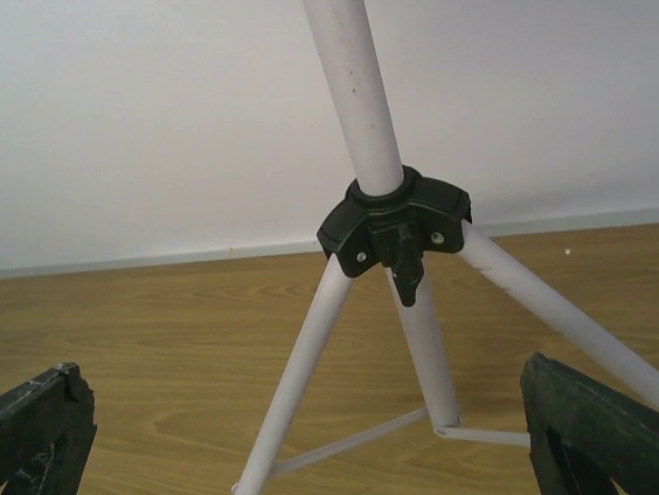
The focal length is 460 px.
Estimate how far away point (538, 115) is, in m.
0.419
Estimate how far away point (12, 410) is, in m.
0.070
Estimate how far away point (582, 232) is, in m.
0.452
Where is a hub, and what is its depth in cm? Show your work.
Position in the image: (397, 222)
Opposite edges: (343, 200), (441, 252)
Span in the image = sqrt((441 - 343)^2 + (252 - 200)^2) = 111 px
Actual span ≈ 4.6 cm
Distance = focal length * actual span / span in the image = 460 * 4.6 / 111 = 19.1 cm
